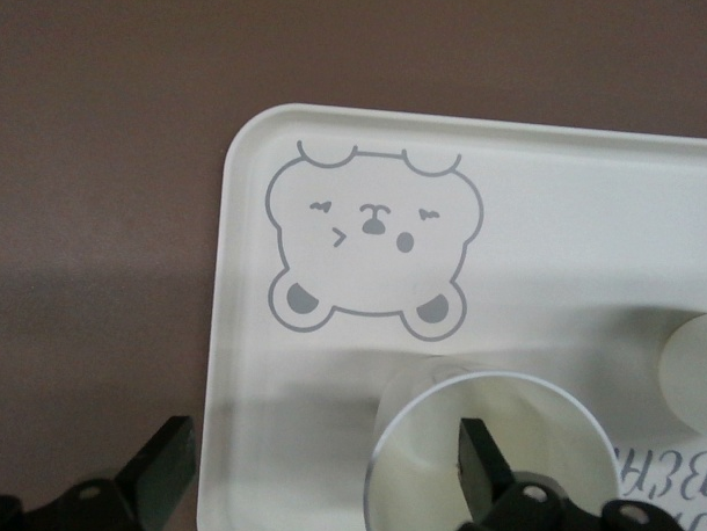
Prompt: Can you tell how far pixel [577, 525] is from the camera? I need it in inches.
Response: I'd estimate 3.9 inches.

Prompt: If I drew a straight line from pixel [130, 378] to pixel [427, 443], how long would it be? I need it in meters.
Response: 0.145 meters

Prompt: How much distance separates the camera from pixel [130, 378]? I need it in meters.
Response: About 0.213 meters from the camera.

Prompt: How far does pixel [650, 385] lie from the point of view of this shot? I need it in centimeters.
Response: Close to 21.4 centimeters.

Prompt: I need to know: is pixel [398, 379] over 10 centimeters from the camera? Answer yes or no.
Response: Yes

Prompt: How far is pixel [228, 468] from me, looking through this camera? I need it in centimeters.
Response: The depth is 20.9 centimeters.

